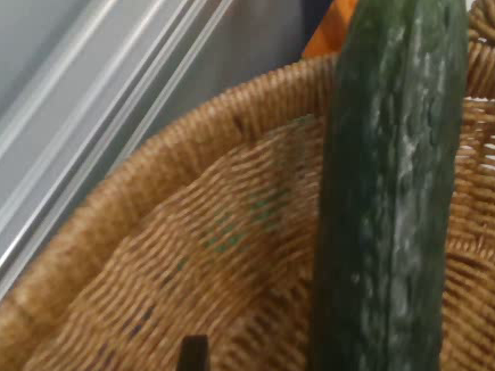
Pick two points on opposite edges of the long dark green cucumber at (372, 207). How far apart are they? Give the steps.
Real span ≈ 3.6 cm
Endpoints: (320, 203), (447, 214)
Span in pixels = √((447 - 320)² + (214 - 203)²) = 127 px
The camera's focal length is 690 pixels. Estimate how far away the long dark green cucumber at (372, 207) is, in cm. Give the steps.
Distance = focal length × real span / span in pixels = 690 × 3.6 / 127 = 19.6 cm
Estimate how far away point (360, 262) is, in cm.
18.7
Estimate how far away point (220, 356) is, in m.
0.26
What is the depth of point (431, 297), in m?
0.19
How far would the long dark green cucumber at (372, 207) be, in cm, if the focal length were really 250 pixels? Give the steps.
Distance = focal length × real span / span in pixels = 250 × 3.6 / 127 = 7.1 cm
